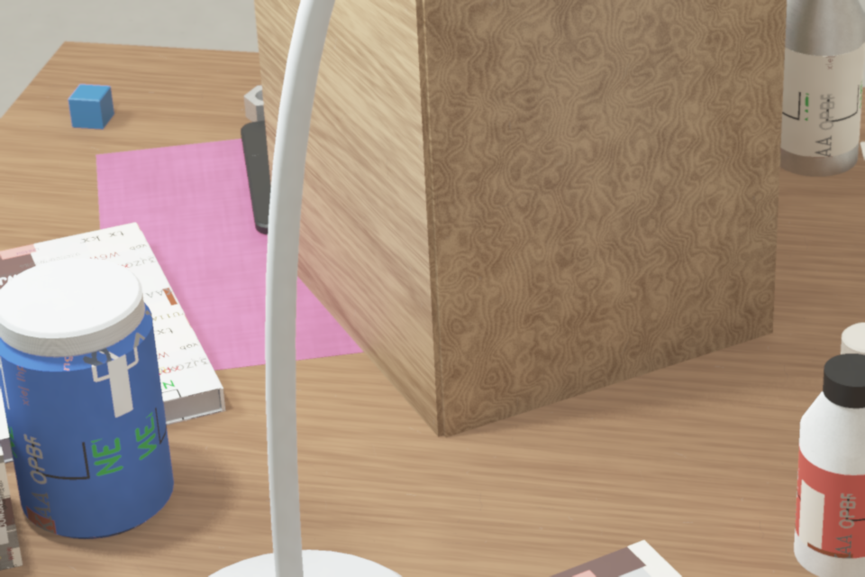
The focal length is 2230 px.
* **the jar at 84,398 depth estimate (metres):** 1.14
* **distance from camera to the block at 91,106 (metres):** 1.60
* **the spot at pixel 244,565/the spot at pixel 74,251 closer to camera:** spot at pixel 244,565
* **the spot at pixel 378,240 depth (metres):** 1.27
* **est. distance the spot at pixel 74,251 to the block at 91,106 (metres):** 0.20
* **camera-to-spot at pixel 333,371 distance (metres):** 1.33
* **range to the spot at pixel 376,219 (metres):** 1.26
